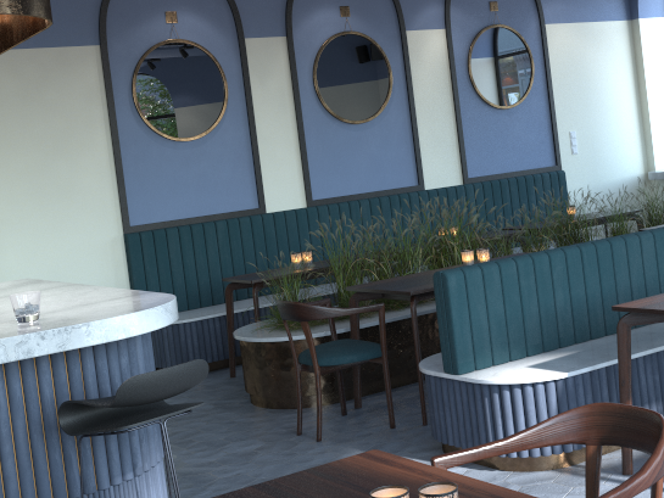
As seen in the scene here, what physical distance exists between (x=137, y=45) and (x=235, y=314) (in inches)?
92.2

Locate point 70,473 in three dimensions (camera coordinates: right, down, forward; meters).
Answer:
(-0.92, 0.79, 3.87)

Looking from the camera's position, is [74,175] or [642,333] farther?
[74,175]

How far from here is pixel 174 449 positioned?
629 centimetres

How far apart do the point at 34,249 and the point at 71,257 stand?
293 mm

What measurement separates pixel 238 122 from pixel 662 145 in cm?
515

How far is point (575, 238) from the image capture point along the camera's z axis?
8.58 m

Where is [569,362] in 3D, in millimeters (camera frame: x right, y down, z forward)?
(1134, 539, 5166)

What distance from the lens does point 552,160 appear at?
11151mm

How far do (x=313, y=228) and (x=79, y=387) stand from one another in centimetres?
579

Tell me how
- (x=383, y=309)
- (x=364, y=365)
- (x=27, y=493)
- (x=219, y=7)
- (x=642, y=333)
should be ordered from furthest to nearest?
(x=219, y=7)
(x=364, y=365)
(x=383, y=309)
(x=642, y=333)
(x=27, y=493)

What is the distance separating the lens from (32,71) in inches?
329

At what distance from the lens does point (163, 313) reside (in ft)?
12.8

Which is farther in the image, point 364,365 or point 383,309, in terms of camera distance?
point 364,365

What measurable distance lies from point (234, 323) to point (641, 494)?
4.61m

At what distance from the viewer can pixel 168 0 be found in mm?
8936

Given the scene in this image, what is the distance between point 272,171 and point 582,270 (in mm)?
4342

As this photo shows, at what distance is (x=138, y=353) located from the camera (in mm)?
4132

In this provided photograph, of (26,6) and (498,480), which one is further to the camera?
(498,480)

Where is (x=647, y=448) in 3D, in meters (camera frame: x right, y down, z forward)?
(0.83, 0.52, 2.84)

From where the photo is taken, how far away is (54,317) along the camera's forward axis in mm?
3937

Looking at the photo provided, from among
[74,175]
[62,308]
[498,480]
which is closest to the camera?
[62,308]

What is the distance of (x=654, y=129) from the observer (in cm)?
1179
